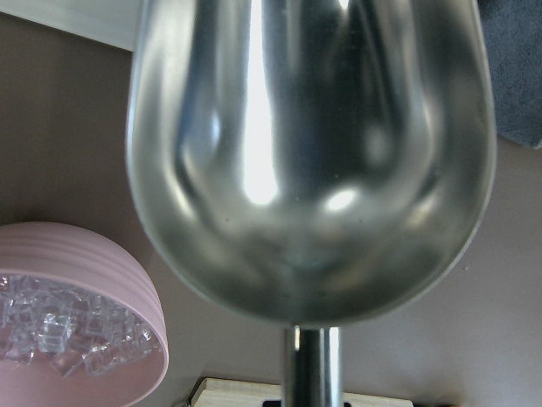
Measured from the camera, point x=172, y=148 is 12 cm away.
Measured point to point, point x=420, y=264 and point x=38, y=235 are 27 cm apart.
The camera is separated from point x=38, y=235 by 29 cm.
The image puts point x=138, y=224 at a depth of 36 cm.
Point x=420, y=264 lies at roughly 12 cm from the camera.
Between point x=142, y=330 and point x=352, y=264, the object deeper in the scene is point x=142, y=330.
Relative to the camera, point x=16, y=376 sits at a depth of 38 cm.
